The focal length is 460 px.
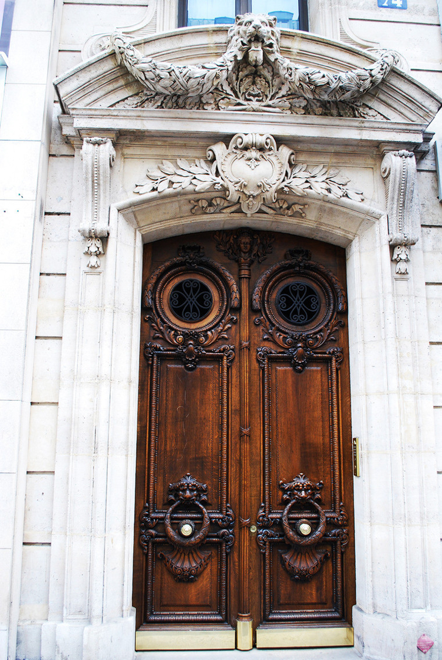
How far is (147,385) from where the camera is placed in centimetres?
426

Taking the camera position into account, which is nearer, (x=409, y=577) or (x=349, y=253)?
(x=409, y=577)

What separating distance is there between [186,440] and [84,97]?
126 inches

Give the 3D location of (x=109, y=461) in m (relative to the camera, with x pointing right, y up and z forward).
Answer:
(-0.91, -1.07, 3.75)

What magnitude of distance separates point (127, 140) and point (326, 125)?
1.82 meters

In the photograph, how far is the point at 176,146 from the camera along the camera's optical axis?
13.9 feet

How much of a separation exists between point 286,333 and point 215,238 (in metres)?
1.19

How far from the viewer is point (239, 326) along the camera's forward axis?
445 centimetres

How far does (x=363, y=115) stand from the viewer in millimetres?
4289

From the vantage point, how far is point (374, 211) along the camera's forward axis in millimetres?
4207

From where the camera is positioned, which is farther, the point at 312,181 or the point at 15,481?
the point at 312,181

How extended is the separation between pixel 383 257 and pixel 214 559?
312 cm

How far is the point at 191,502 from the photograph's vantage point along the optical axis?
410 centimetres

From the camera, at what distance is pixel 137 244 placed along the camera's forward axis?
4219 millimetres

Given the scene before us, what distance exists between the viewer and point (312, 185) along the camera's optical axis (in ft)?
13.8

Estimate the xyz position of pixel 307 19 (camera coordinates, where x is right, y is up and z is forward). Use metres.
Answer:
(0.93, 3.31, 4.89)

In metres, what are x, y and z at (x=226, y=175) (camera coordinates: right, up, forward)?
(0.05, 1.39, 4.13)

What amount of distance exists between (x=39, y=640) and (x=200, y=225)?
3741 millimetres

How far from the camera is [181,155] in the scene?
14.0ft

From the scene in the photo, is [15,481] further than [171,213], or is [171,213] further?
[171,213]

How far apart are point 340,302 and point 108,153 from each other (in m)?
2.55
